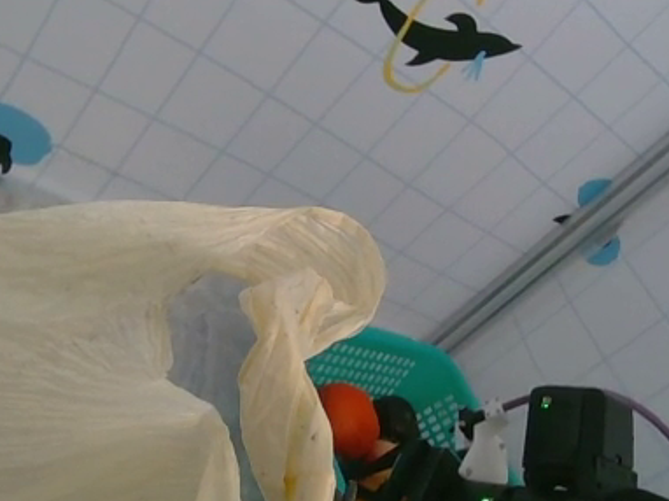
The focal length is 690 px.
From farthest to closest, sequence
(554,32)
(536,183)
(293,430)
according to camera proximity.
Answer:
(536,183) → (554,32) → (293,430)

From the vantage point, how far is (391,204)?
2.665 ft

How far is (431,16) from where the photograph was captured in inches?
26.21

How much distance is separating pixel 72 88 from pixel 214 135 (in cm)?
14.2

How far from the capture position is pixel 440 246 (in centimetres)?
87.7

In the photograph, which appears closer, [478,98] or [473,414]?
[473,414]

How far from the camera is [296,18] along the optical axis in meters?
0.63

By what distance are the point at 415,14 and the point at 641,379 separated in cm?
46.6

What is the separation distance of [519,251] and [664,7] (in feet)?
1.08

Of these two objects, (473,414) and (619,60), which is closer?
(473,414)

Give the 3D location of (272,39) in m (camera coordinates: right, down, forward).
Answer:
(-0.058, -0.194, 0.641)

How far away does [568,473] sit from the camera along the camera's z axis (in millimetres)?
463

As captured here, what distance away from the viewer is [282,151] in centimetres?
72.7

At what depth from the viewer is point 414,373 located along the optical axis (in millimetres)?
740

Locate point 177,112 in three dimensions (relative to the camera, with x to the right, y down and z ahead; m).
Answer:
(-0.153, -0.133, 0.668)

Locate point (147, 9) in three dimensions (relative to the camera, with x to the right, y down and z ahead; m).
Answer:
(-0.161, -0.207, 0.595)

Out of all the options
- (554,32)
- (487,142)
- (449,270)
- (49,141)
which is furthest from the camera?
(449,270)

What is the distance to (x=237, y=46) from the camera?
2.093 ft

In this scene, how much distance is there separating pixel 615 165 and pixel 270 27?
1.518 feet

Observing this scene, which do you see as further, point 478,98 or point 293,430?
point 478,98

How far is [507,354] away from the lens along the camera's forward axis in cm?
92.2

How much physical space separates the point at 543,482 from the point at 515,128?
1.397ft

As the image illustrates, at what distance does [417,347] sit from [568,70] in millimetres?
330
